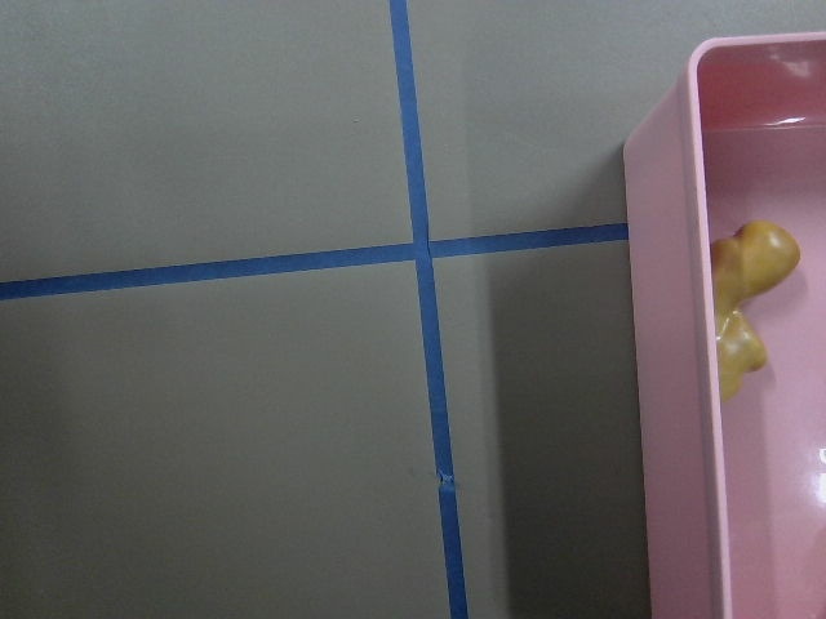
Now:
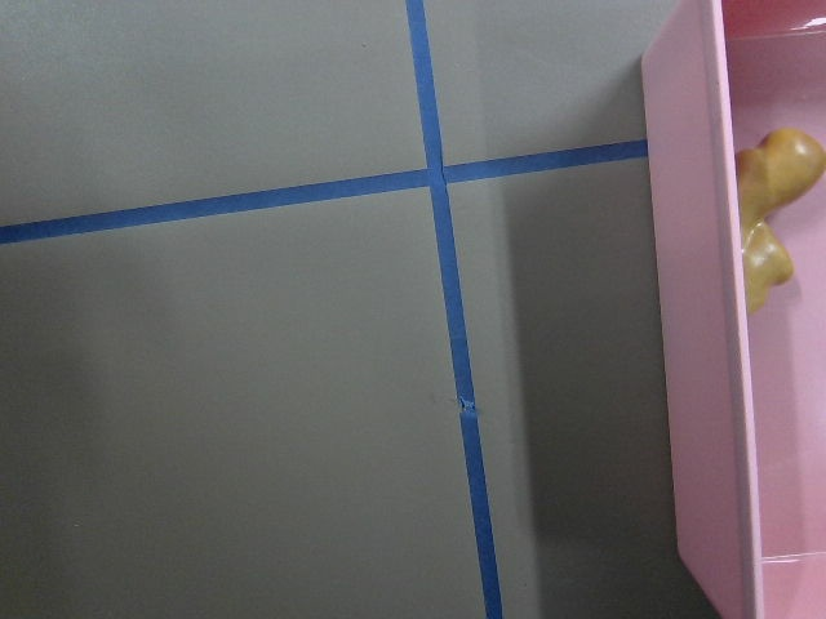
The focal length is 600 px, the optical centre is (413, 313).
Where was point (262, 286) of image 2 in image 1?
[245, 353]
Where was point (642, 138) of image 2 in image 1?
[622, 222]
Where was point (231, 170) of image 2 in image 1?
[219, 237]
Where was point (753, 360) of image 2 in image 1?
[728, 442]
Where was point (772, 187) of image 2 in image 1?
[746, 278]
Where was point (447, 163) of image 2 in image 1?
[433, 238]
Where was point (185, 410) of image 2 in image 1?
[160, 476]
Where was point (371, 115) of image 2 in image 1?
[360, 189]
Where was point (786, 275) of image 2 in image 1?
[760, 362]
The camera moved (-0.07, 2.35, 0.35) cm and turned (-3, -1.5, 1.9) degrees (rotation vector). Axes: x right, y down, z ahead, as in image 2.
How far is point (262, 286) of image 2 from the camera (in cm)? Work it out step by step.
In image 1: (245, 353)
Lens distortion: small
With the camera's turn undone = (245, 353) rotated by (3, 1.5, -1.9) degrees = (263, 327)
Parallax in y = 327 - 286 = 41 px
Pixels from centre = 327 - 313 = 14 px
Depth = (focal length * move down - pixels from centre * move ahead) / parallax = (600 * 2.35 - 14 * 0.35) / 41 = (1410 - 4.9) / 41 = 1405.1 / 41 = 34.3 cm
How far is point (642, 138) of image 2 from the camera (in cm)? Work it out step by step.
In image 1: (622, 222)
Lens distortion: small
With the camera's turn undone = (622, 222) rotated by (3, 1.5, -1.9) degrees = (638, 181)
Parallax in y = 181 - 138 = 43 px
Pixels from centre = 181 - 313 = -132 px
Depth = (focal length * move down - pixels from centre * move ahead) / parallax = (600 * 2.35 - (-132) * 0.35) / 43 = (1410 - (-46.2)) / 43 = 1456.2 / 43 = 33.9 cm
